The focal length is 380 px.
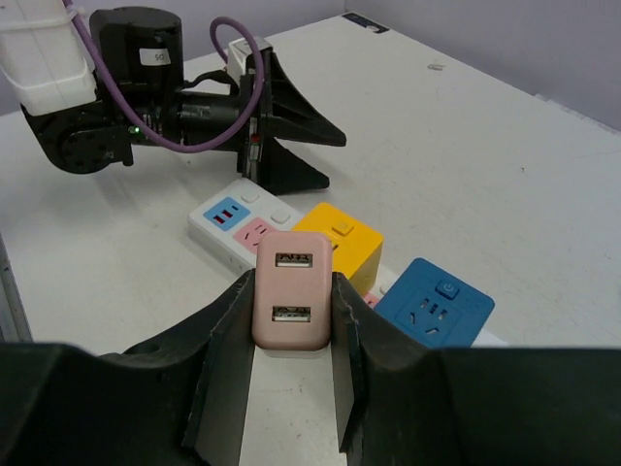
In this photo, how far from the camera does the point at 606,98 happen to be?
534 mm

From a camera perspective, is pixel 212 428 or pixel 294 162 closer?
pixel 212 428

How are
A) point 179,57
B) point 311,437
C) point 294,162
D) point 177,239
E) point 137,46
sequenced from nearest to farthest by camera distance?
point 311,437
point 137,46
point 179,57
point 177,239
point 294,162

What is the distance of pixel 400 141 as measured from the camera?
0.498 m

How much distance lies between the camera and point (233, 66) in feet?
1.333

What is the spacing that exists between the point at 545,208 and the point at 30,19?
0.498 metres

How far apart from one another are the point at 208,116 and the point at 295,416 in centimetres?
27.6

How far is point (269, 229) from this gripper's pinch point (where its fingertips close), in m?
0.215

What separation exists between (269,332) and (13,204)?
0.441 metres

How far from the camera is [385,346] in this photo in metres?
0.078

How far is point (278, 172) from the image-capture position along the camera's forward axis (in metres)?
0.420

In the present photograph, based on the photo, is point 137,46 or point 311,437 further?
point 137,46

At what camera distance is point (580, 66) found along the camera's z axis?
0.540 meters

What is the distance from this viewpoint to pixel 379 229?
15.72 inches

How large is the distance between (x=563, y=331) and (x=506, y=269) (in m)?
0.072

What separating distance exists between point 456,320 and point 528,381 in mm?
224

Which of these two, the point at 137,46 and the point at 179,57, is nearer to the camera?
the point at 137,46

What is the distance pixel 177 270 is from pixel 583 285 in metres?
0.386

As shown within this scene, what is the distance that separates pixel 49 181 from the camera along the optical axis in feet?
1.461

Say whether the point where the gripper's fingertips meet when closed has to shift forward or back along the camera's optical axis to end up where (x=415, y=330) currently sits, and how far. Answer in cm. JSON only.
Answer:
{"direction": "forward", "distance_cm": 8.6}

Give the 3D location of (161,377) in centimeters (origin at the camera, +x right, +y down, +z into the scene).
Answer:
(-2.2, 2.1, 5.6)

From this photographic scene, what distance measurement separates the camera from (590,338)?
1.051 feet

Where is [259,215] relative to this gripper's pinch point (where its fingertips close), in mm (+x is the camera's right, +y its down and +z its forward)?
(-44, -40, 222)

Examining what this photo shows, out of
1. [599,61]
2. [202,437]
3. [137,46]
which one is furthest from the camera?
[599,61]

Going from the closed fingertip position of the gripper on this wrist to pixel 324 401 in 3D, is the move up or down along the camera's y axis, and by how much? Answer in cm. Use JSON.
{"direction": "down", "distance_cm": 10.6}

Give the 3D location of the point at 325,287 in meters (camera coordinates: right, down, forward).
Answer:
(0.005, 0.016, 0.125)

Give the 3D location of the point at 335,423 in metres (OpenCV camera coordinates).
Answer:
(0.018, 0.135, 0.276)
